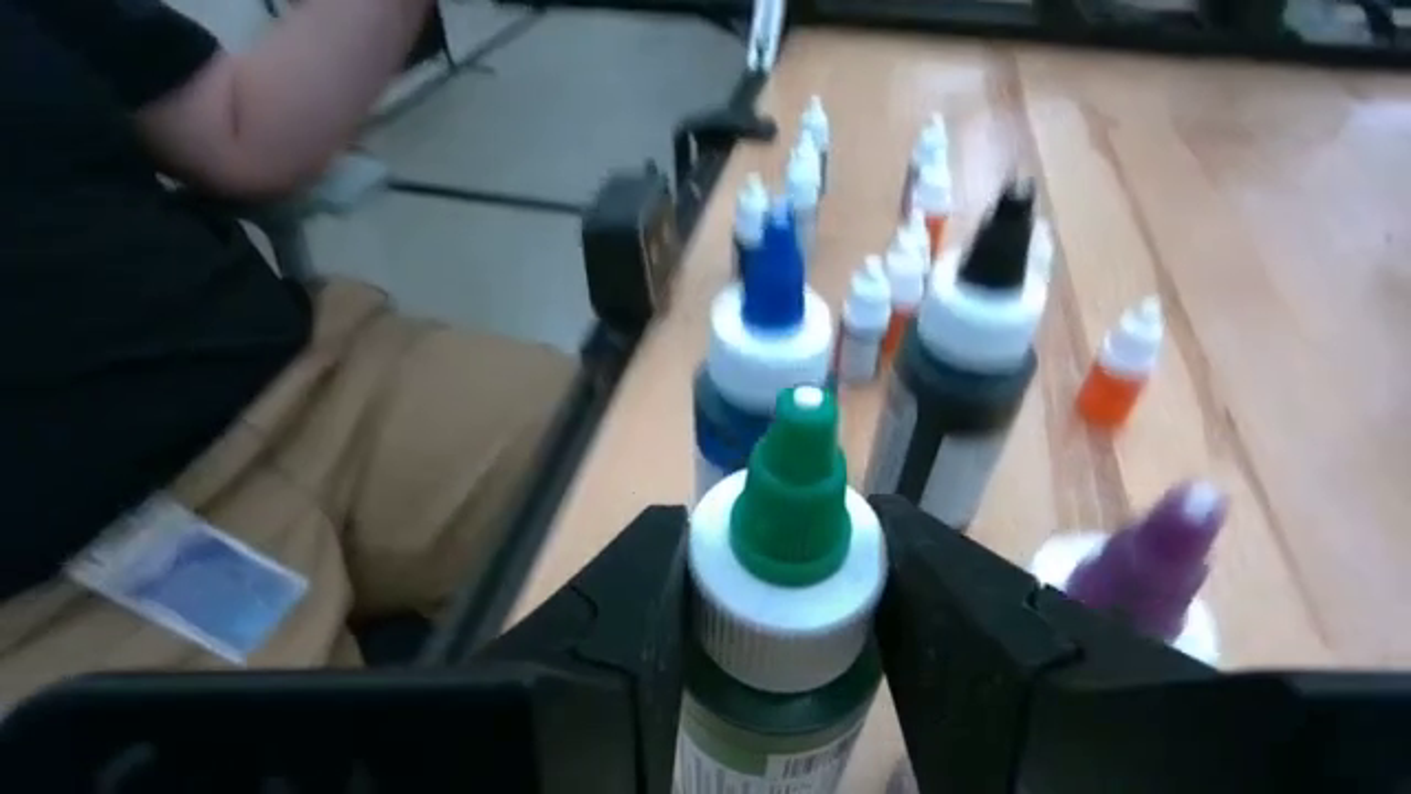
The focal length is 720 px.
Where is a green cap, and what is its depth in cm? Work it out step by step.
Pixel: (790, 528)
Endpoints: (746, 486), (845, 486)
Size in pixels = 845 - 746 = 99 px
Actual size ~ 1.1 cm
Depth = focal length * actual size / size in pixels = 720 * 1.1 / 99 = 8.0 cm
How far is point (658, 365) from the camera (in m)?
0.293
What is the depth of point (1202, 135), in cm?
46.2
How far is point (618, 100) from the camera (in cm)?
253.9
